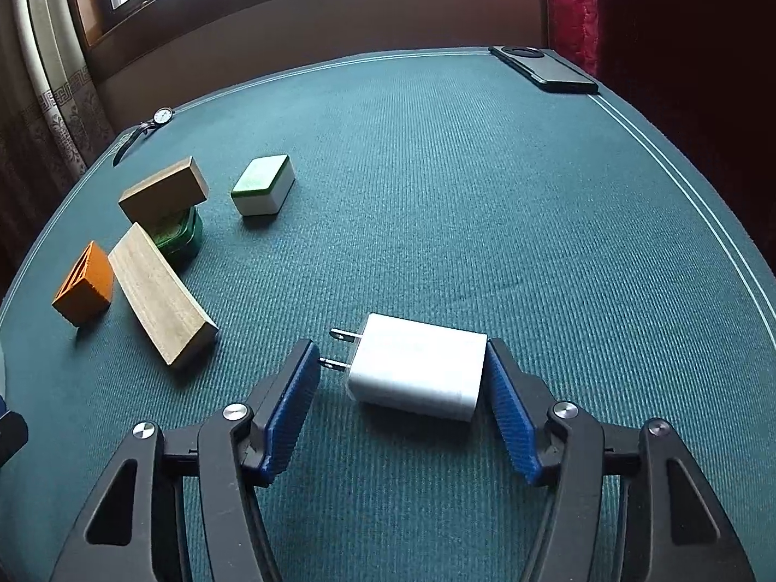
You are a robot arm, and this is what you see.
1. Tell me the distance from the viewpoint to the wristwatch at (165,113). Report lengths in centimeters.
approximately 38.4 centimeters
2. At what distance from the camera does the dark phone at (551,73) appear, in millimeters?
approximately 308 millimeters
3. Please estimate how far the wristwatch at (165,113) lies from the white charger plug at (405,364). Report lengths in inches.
approximately 20.6 inches
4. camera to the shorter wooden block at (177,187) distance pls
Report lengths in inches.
approximately 6.7 inches
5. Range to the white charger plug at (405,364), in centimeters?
approximately 10.5 centimeters
